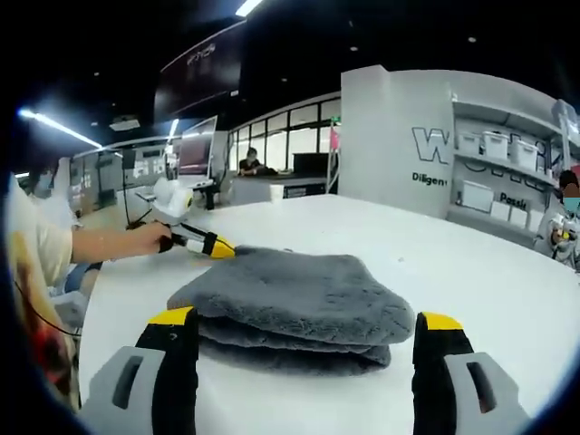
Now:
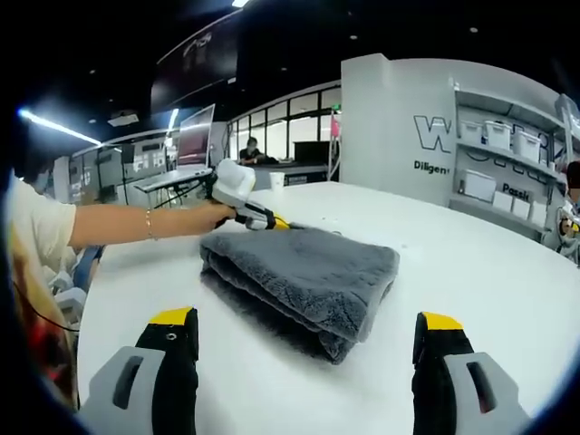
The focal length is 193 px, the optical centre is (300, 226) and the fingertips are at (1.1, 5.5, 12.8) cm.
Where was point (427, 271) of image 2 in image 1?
[423, 284]
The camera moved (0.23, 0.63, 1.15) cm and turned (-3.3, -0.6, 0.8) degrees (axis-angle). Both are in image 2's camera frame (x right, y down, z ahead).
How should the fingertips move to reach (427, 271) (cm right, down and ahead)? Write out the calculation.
Same point in image 1: (423, 284)
Lens distortion: too large to triangulate
Depth by eye ≈ 27.9 cm
Right of the camera ≈ 22.3 cm
Down from the camera ≈ 7.9 cm
From the fingertips = (right, down, depth) - fingertips = (22.3, 7.9, 27.9) - (1.1, 5.5, 12.8) = (21.2, 2.4, 15.1) cm
Between the fingers? no
